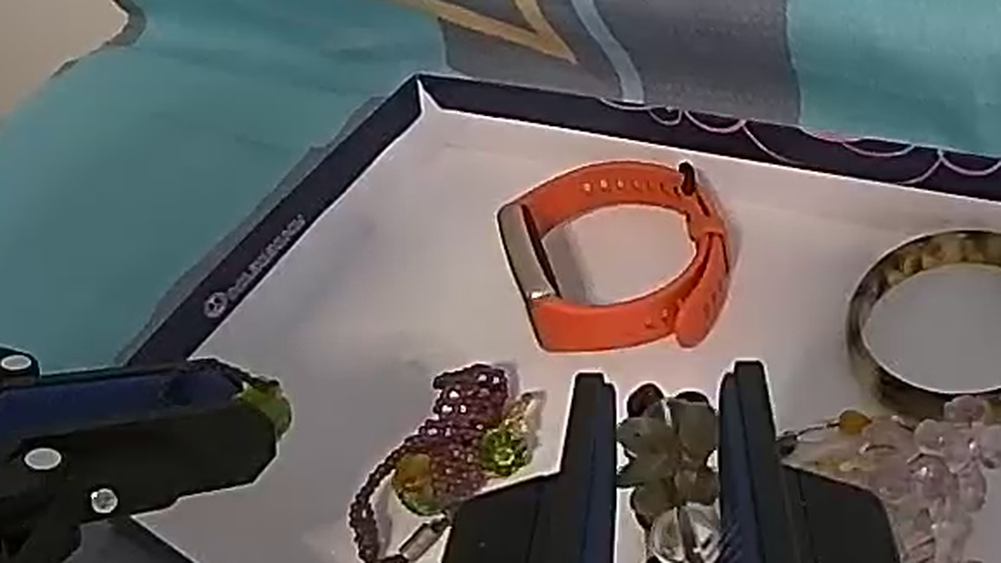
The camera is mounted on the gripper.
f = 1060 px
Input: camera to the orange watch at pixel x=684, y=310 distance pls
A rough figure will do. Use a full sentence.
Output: The camera is separated from the orange watch at pixel x=684, y=310 by 28 cm.
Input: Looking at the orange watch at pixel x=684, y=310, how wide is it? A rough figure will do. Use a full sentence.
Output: A grasp on the orange watch at pixel x=684, y=310 requires a jaw opening of about 6 cm.
